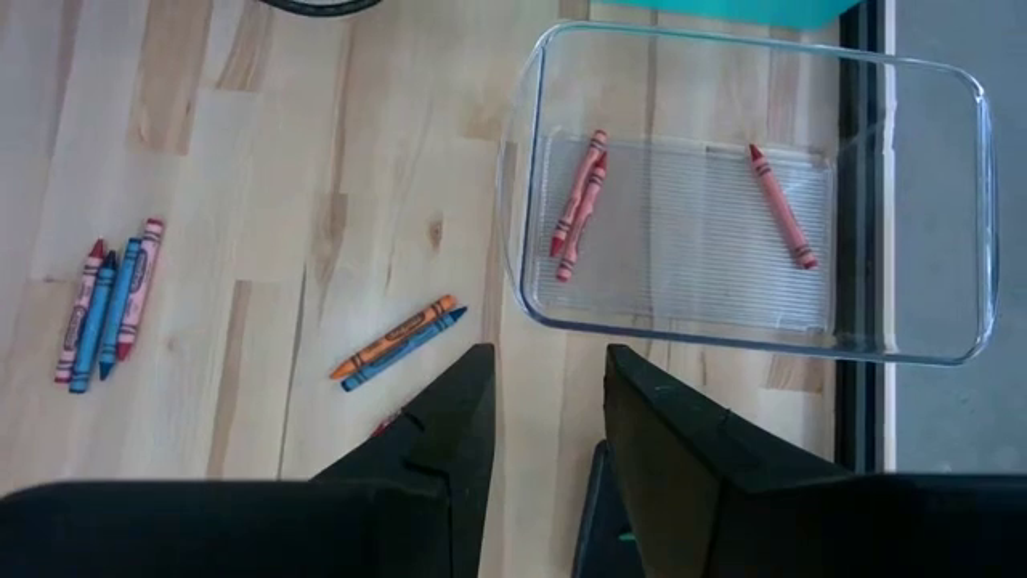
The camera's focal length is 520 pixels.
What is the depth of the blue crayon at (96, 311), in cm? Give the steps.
Real size ≈ 9.0 cm
Endpoints: (77, 391), (111, 251)
Size in the image = √((111 − 77)² + (391 − 251)²) = 144 px
Distance from the camera = focal length × real size / size in the image = 520 × 9.0 / 144 = 32.5 cm
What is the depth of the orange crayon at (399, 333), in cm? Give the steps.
Real size ≈ 9.2 cm
Endpoints: (332, 379), (453, 298)
Size in the image = √((453 − 332)² + (379 − 298)²) = 146 px
Distance from the camera = focal length × real size / size in the image = 520 × 9.2 / 146 = 32.8 cm
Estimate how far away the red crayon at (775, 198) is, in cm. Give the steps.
Real size ≈ 9.5 cm
Endpoints: (749, 145), (810, 269)
Size in the image = √((810 − 749)² + (269 − 145)²) = 138 px
Distance from the camera = focal length × real size / size in the image = 520 × 9.5 / 138 = 35.8 cm
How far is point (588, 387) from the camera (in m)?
0.341
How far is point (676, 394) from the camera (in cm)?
8.2
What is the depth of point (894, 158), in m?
0.354
